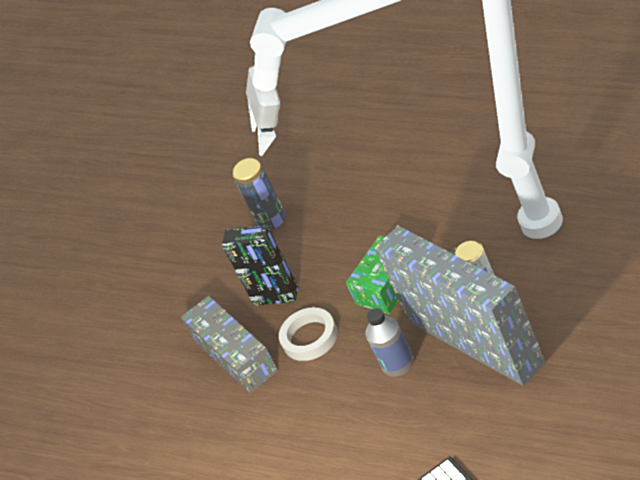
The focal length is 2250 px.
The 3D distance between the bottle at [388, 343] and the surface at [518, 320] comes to 0.26 m.
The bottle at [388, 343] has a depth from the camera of 3.95 m.
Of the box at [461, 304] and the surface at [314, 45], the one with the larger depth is the surface at [314, 45].
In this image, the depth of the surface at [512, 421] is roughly 3.86 m.
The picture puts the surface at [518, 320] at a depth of 3.82 m.
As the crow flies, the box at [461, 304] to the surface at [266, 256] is 0.45 m.
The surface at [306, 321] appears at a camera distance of 4.16 m.
